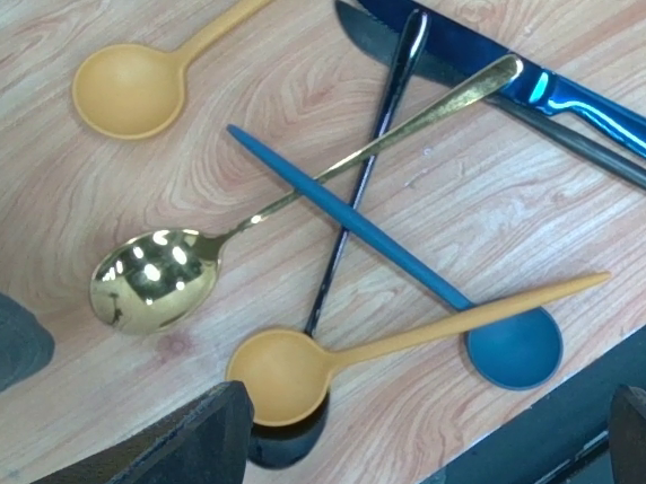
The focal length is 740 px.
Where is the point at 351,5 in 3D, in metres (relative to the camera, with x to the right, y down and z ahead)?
(0.014, -0.105, 0.338)

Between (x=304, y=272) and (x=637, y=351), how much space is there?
16.9cm

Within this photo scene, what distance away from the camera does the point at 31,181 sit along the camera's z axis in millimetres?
338

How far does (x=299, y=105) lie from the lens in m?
0.338

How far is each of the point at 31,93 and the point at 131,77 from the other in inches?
1.79

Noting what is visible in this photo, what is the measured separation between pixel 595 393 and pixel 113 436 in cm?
22.7

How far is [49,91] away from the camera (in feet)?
1.114

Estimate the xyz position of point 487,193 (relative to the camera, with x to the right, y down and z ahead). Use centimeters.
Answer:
(7.6, -2.2, 33.5)

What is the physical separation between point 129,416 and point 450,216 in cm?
16.9

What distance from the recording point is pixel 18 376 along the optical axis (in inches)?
10.97

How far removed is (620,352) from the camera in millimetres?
343

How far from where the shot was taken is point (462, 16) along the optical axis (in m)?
0.338

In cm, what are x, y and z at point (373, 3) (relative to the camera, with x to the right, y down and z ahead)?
(2.4, -10.5, 33.5)

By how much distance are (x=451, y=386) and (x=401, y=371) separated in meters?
0.024

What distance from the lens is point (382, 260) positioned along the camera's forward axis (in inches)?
13.17

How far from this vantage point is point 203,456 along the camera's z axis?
120 mm

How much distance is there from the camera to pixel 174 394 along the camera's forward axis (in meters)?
0.334

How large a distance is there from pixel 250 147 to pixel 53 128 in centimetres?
8.6
